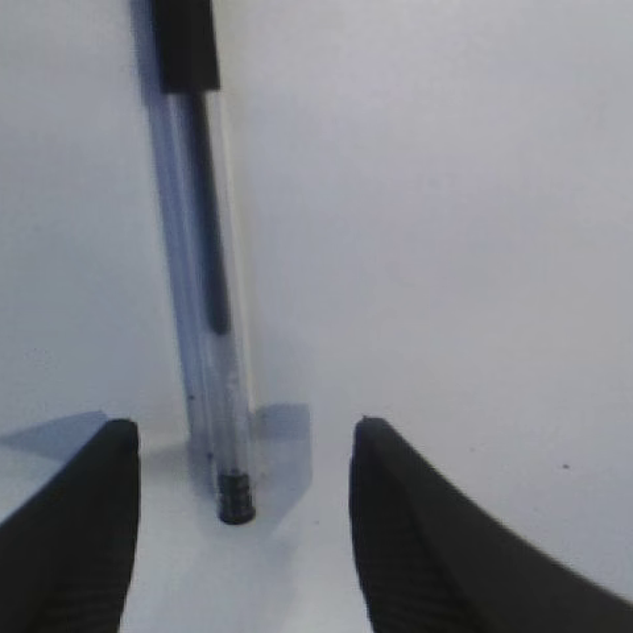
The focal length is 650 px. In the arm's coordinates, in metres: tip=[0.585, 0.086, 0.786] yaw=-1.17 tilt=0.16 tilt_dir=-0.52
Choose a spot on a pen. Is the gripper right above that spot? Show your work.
Pen: pixel (183, 23)
Spot straight below the gripper: (239, 435)
Error right in the image ≈ -0.011 m
Error up in the image ≈ 0.077 m
Image right, in the arm's axes = (cos(yaw), sin(yaw)) = (cos(-1.17), sin(-1.17)) = (0.390, -0.921)
Image up, in the arm's axes = (-sin(yaw), cos(yaw)) = (0.921, 0.390)
Move = error right × image right + error up × image up = -0.011 × (0.390, -0.921) + 0.077 × (0.921, 0.390) = (0.067, 0.040) m
New position = tip + move = (0.585, 0.086) + (0.067, 0.040) = (0.652, 0.126) m
Distance to move = √(0.067² + 0.040²) = 0.078 m
Lined up (within 0.02 m)? 0.078 ≥ 0.02, so no
